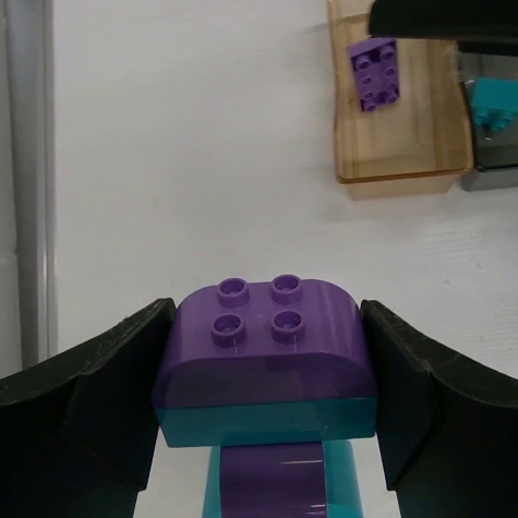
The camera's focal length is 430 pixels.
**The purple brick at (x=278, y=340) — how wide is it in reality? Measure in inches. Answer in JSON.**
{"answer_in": 1.4}

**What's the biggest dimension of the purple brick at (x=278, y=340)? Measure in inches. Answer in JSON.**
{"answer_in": 2.2}

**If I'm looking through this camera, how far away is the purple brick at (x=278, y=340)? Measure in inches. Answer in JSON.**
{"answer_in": 4.4}

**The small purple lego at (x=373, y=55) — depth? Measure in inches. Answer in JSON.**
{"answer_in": 12.2}

